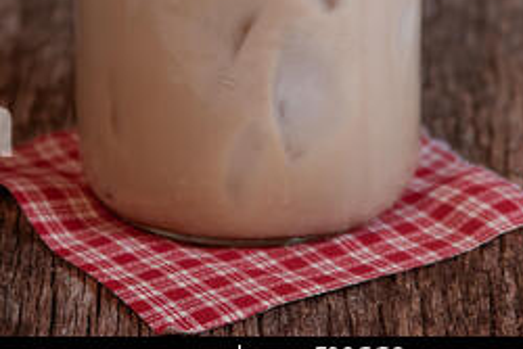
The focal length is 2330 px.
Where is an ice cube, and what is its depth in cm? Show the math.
Pixel: (304, 97)
Opposite edges: (298, 32), (304, 155)
Span in pixels = √((304 − 298)² + (155 − 32)²) = 123 px
Real span ≈ 3.0 cm
Depth = focal length × real span ÷ span in pixels = 2330 × 3.0 ÷ 123 = 56.8 cm
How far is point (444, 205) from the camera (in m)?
0.598
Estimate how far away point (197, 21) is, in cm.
55.8
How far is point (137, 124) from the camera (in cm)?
57.3
